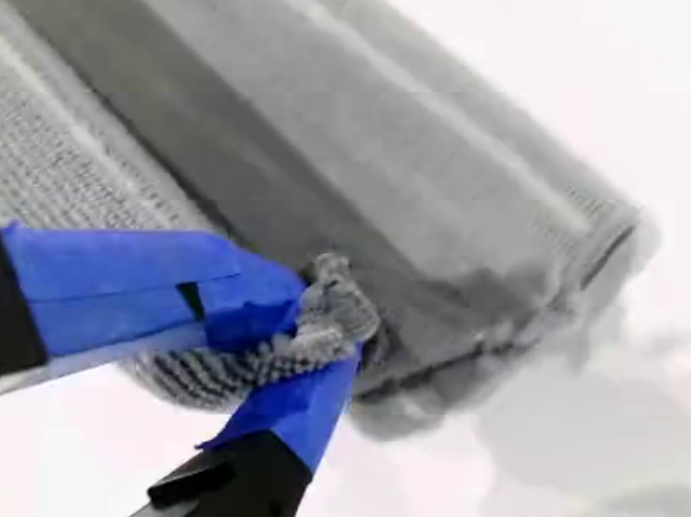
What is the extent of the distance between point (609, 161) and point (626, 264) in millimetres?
25

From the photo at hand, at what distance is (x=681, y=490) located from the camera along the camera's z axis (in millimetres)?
187

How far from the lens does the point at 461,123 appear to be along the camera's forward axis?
18.1 cm

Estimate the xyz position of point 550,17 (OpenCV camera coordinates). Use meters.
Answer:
(0.047, -0.055, 0.171)

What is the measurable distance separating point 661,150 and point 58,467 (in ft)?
0.829

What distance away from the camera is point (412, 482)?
22.9cm

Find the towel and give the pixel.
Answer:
(254, 103)

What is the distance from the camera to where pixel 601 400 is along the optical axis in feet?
0.628

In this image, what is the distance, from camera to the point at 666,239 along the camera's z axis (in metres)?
0.172

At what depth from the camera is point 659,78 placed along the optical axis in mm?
163

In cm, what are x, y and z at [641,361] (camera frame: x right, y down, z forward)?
(7.3, 2.6, 18.4)

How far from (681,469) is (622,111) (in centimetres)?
9.1

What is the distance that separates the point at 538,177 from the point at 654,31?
0.040m

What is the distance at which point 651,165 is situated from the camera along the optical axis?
16.9 cm

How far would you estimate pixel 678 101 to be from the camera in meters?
0.163
